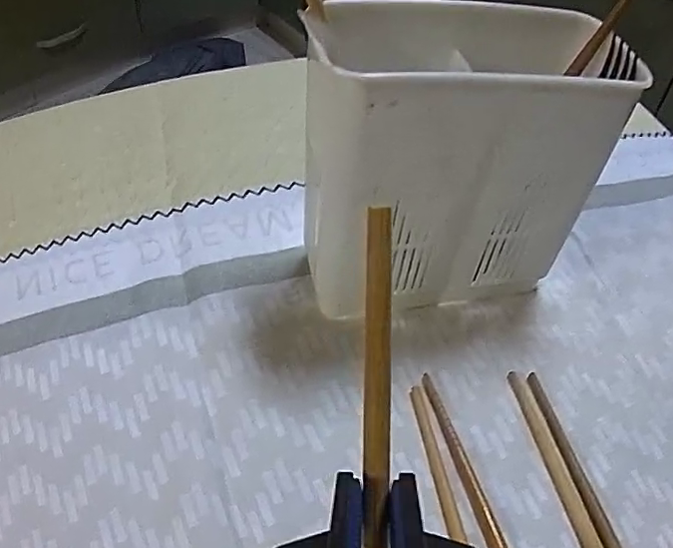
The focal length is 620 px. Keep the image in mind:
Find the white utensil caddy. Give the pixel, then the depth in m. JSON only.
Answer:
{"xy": [455, 167], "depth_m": 0.254}

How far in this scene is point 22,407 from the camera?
0.289m

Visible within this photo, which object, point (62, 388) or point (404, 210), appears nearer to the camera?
point (404, 210)

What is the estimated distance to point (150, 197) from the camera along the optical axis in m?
0.388

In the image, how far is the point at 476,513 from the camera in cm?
26.9

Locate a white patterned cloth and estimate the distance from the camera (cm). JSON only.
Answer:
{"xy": [97, 445], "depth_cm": 28.0}

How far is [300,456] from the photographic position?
284mm

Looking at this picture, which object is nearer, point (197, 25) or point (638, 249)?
point (638, 249)

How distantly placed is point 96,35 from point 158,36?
0.206m

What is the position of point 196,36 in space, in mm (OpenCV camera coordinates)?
(-449, -765, 1834)

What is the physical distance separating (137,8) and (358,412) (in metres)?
1.679

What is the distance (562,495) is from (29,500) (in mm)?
265

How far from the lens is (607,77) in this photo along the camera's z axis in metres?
0.259

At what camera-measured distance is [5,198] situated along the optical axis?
0.386 m

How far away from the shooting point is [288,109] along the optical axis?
45.5 centimetres

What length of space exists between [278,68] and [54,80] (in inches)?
56.32

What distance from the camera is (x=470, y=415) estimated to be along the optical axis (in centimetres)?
30.3

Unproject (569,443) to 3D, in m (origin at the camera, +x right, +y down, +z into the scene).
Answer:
(0.122, 0.087, 0.296)

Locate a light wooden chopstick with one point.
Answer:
[374,337]

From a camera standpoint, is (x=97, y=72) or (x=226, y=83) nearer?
(x=226, y=83)
